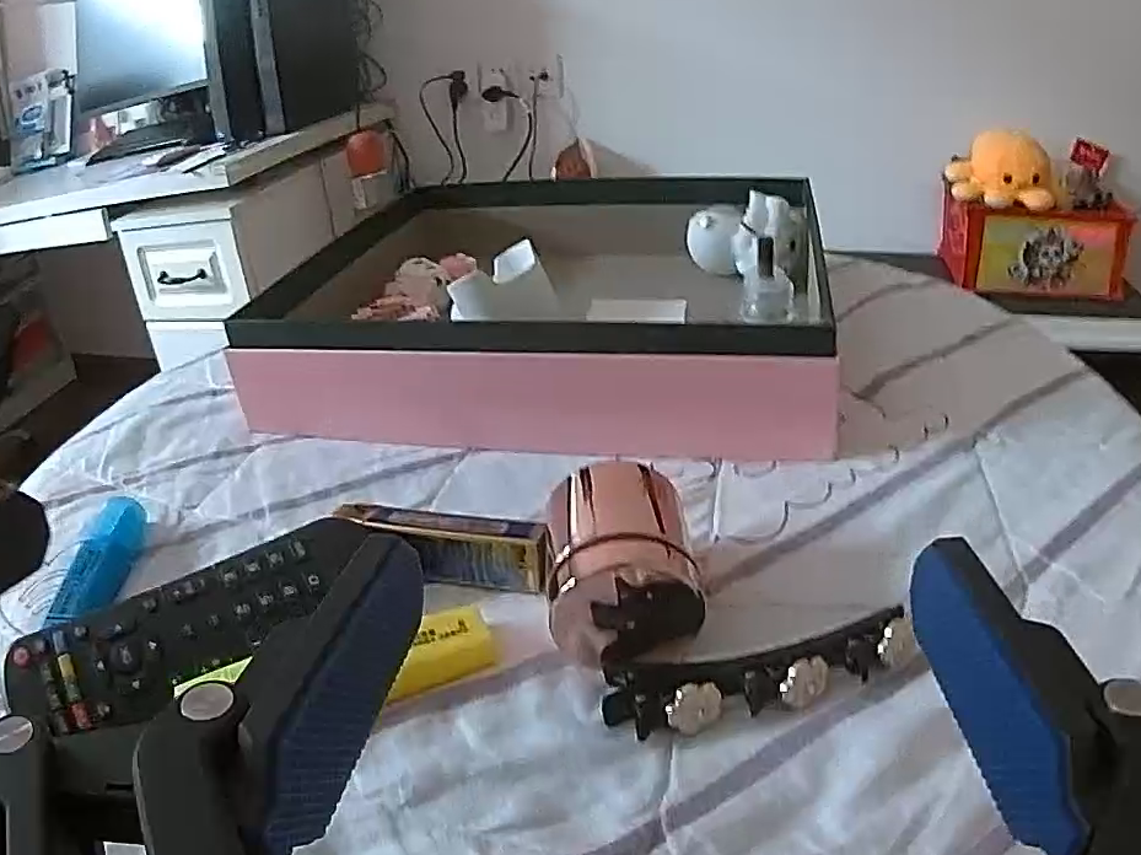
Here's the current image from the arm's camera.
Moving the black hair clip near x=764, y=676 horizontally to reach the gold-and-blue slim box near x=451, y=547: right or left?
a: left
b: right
a
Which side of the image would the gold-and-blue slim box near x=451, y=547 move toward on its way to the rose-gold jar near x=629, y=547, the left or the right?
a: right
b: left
a
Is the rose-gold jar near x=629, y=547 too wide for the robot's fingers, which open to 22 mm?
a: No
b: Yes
b
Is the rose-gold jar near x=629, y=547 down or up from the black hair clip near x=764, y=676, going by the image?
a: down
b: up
b
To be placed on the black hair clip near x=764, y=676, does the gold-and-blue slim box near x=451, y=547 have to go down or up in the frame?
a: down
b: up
a
